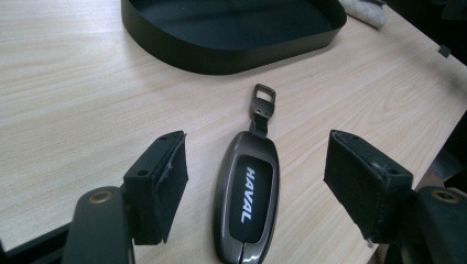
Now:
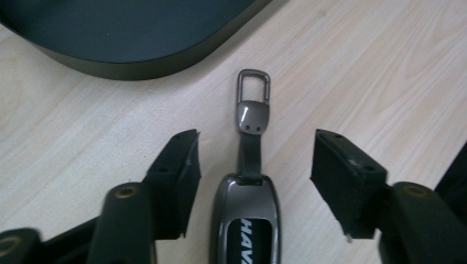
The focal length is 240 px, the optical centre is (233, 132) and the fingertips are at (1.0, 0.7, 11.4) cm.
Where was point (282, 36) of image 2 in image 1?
[284, 78]
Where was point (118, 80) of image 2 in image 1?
[175, 67]
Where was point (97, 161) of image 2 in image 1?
[147, 104]
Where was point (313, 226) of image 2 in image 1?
[306, 199]
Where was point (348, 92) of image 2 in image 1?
[329, 119]
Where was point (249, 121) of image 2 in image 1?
[260, 108]
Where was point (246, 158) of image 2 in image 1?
[256, 127]
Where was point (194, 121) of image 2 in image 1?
[220, 102]
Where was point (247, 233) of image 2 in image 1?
[250, 178]
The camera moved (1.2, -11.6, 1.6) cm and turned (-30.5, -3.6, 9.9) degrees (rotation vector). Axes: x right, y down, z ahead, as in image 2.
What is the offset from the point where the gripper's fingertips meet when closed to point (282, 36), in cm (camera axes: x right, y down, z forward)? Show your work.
In image 1: (284, 78)
Lens distortion: small
Without the rotation = (284, 78) rotated by (30.5, 3.6, -9.9) degrees = (294, -110)
Shift in y = -110 - 36 = -146 px
Pixels from centre = -110 - 132 = -242 px
Depth = (focal length · move down - pixels from centre · move ahead) / shift = (240 · (-11.6) - (-242) · 1.6) / (-146) = (-2784 - (-387.2)) / (-146) = -2396.8 / (-146) = 16.4 cm
Right of the camera = (x - centre x) · depth / focal length = (282 - 233) · 16.4 / 240 = 3.3 cm
Down from the camera = (y - centre y) · depth / focal length = (36 - 132) · 16.4 / 240 = -6.6 cm
From the fingertips = (right, down, depth) - fingertips = (3.3, -6.6, 16.4) - (1.0, 0.7, 11.4) = (2.3, -7.3, 5.0) cm
Between the fingers? no
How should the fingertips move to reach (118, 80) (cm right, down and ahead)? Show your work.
In image 1: (175, 67)
Lens distortion: small
Without the rotation = (175, 67) rotated by (30.5, 3.6, -9.9) degrees = (146, -93)
Shift in y = -93 - 80 = -173 px
Pixels from centre = -93 - 132 = -225 px
Depth = (focal length · move down - pixels from centre · move ahead) / shift = (240 · (-11.6) - (-225) · 1.6) / (-173) = (-2784 - (-360)) / (-173) = -2424 / (-173) = 14.0 cm
Right of the camera = (x - centre x) · depth / focal length = (118 - 233) · 14.0 / 240 = -6.7 cm
Down from the camera = (y - centre y) · depth / focal length = (80 - 132) · 14.0 / 240 = -3.0 cm
From the fingertips = (right, down, depth) - fingertips = (-6.7, -3.0, 14.0) - (1.0, 0.7, 11.4) = (-7.7, -3.7, 2.6) cm
Between the fingers? no
